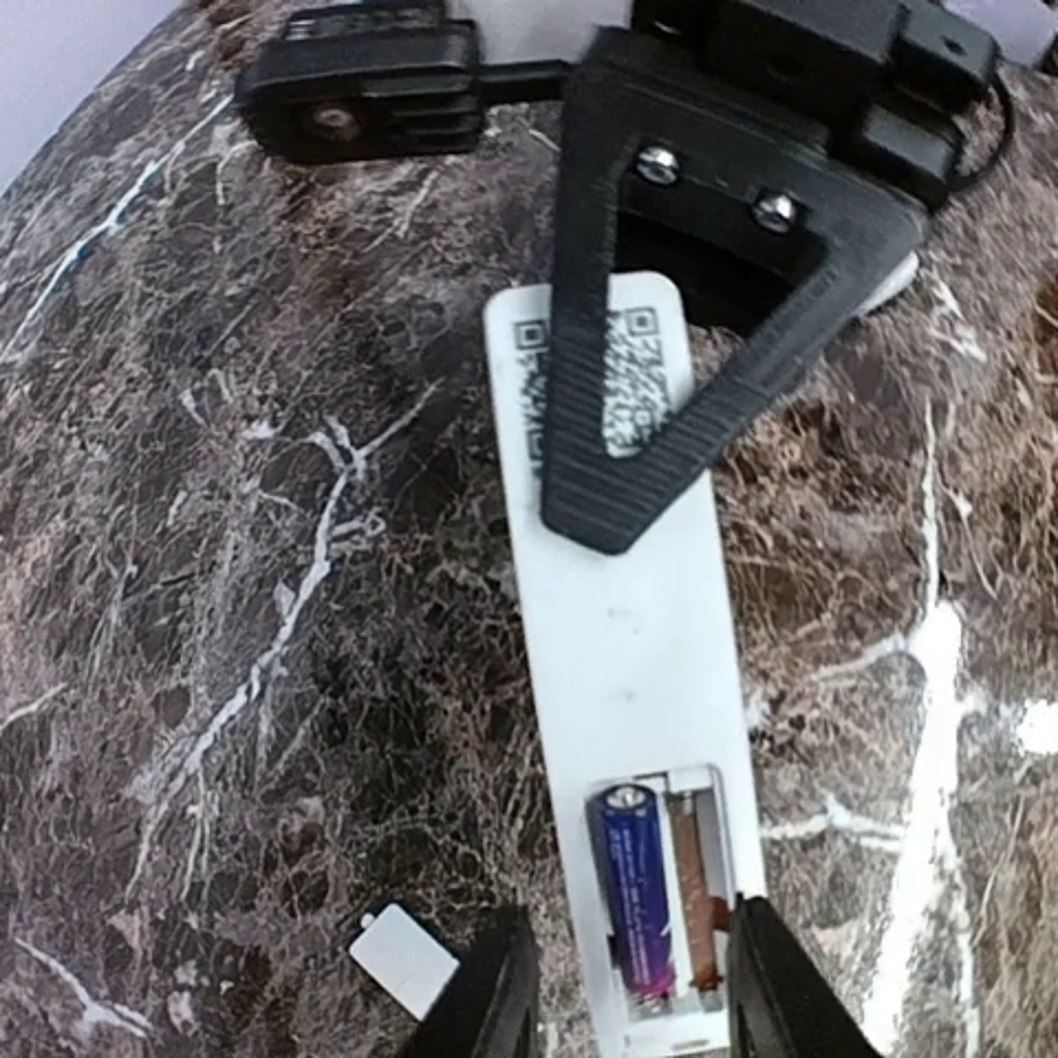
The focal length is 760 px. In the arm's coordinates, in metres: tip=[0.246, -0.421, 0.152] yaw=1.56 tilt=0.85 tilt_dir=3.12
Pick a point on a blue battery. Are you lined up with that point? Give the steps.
Blue battery: at (627, 805)
Going straight down, the gripper lands at: (631, 917)
Gap right in the picture ~ 0.000 m
Gap up in the picture ~ 0.020 m
Picture right, in the arm's axes = (cos(yaw), sin(yaw)) = (cos(1.56), sin(1.56)) = (0.011, 1.000)
Picture up, in the arm's axes = (-sin(yaw), cos(yaw)) = (-1.000, 0.011)
Move = gap right * picture right + gap up * picture up = 0.000 * (0.011, 1.000) + 0.020 * (-1.000, 0.011) = (-0.020, 0.000) m
Target = tip + move = (0.246, -0.421) + (-0.020, 0.000) = (0.226, -0.421) m
Distance to move = sqrt((-0.020)**2 + 0.000**2) = 0.02000 m
Lined up (within 0.02 m)? 0.02000 >= 0.02, so no
